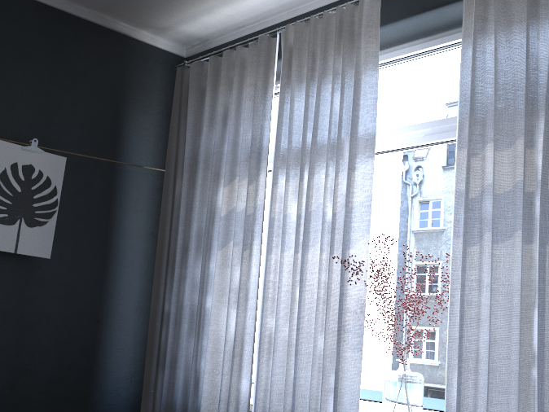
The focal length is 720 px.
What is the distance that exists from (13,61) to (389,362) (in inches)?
101

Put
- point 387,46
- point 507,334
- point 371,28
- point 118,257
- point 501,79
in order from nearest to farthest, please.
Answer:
point 507,334
point 501,79
point 371,28
point 387,46
point 118,257

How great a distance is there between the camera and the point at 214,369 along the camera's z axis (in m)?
3.77

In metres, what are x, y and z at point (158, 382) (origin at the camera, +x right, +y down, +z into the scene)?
(-0.66, 1.00, 4.11)

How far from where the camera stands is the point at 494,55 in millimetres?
2772

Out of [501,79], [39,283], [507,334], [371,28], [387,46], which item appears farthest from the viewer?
[39,283]

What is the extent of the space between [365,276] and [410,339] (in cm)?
45

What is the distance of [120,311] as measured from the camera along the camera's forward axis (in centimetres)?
434

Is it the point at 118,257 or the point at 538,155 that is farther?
the point at 118,257

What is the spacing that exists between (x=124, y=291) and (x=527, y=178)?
262 cm

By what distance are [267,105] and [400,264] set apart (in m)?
1.11

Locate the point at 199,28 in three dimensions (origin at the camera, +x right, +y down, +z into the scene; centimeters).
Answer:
(-45, -108, 445)

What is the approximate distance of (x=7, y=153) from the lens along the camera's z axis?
12.6 feet

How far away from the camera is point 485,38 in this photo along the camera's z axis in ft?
9.33

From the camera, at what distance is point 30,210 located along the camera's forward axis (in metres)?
3.90

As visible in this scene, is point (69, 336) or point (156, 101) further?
point (156, 101)

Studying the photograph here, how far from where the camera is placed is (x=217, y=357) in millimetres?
3783

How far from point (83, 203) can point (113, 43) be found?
100cm

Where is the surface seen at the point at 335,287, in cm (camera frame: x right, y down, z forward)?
(27, 36, 318)

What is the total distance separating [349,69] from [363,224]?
2.45 feet

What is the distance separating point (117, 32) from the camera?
4475 millimetres

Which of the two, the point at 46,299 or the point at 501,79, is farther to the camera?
the point at 46,299

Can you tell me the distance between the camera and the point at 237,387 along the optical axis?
11.8ft
